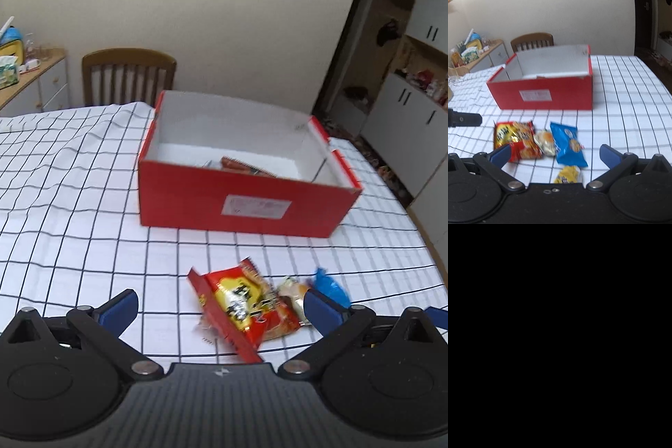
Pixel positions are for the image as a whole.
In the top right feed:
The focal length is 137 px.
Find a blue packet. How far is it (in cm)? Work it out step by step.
Position in the image: (568, 146)
Edge pixels: (555, 147), (579, 142)
Size in pixels = √((579 - 555)² + (147 - 142)²) = 25 px
Physical size ≈ 4.7 cm
Depth = focal length · physical size / size in pixels = 137 · 4.7 / 25 = 25.8 cm
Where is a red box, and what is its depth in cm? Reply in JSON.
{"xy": [541, 96], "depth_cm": 34.3}
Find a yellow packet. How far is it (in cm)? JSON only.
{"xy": [568, 175], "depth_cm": 20.7}
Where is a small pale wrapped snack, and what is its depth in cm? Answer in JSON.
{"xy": [545, 141], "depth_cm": 26.8}
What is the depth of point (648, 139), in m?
0.256
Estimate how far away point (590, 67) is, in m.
0.302
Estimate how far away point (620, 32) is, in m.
1.005
